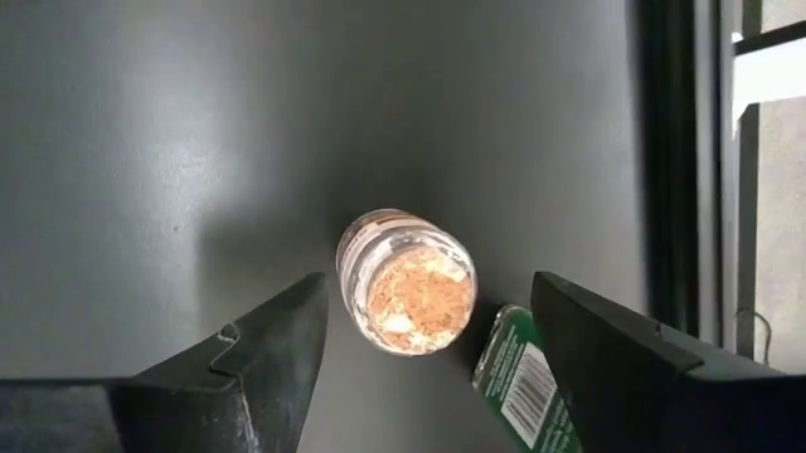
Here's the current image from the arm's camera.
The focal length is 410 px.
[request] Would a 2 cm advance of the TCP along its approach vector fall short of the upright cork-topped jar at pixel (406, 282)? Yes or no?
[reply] No
